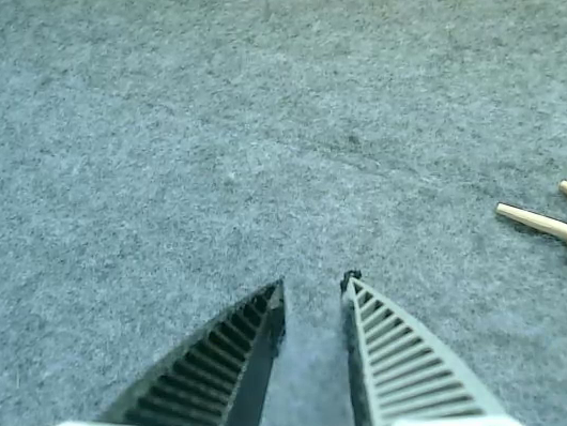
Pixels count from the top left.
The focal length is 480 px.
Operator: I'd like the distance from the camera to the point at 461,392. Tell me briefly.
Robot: Maybe 8.8cm.
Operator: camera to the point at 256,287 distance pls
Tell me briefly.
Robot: 20.3cm.
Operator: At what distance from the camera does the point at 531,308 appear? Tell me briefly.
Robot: Its depth is about 17.2cm.
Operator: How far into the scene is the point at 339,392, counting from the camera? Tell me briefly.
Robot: The depth is 17.2cm.
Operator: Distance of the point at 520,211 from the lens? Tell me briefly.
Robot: It's roughly 18.9cm from the lens.
